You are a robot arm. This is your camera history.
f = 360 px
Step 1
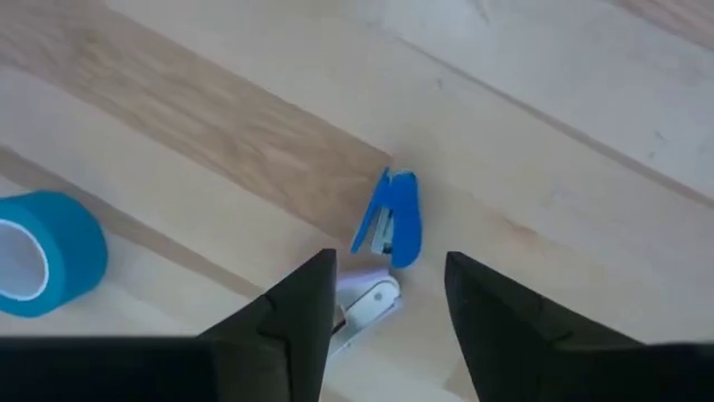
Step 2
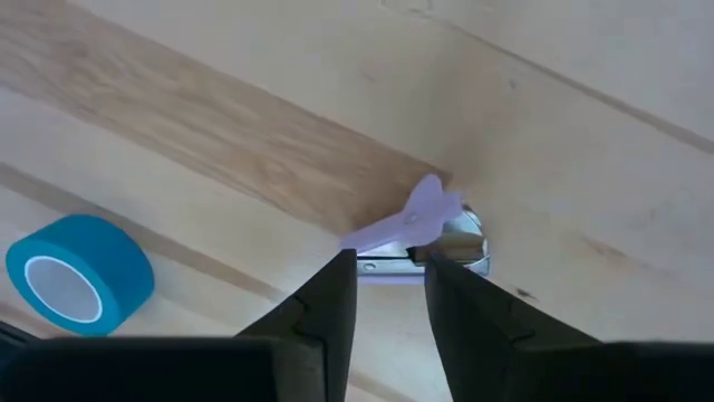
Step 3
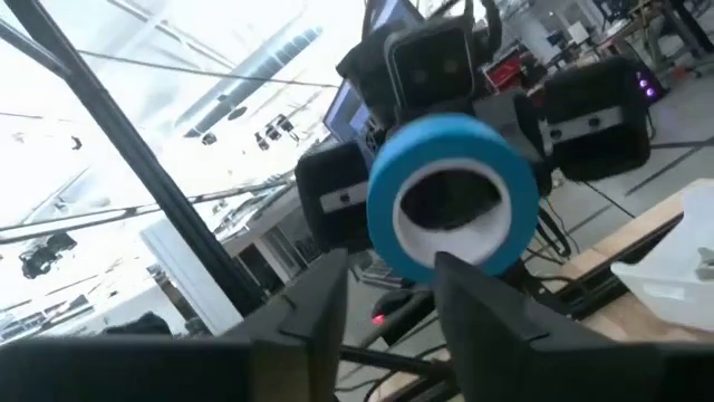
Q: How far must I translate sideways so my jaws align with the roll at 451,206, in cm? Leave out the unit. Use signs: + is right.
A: 2.6
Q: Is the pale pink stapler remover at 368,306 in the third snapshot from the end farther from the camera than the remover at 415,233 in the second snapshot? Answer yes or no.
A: Yes
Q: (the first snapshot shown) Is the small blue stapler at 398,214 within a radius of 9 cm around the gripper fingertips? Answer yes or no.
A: Yes
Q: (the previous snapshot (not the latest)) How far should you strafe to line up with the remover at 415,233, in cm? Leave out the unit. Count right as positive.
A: 1.0
